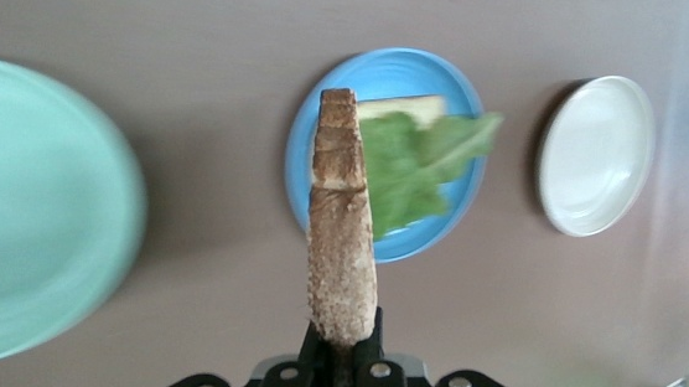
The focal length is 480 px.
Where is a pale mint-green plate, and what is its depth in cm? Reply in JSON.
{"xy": [61, 195], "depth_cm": 33.3}
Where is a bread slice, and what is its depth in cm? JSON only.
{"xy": [342, 273], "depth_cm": 12.9}
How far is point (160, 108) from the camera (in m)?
0.36
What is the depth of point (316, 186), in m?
0.14
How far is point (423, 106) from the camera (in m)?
0.46
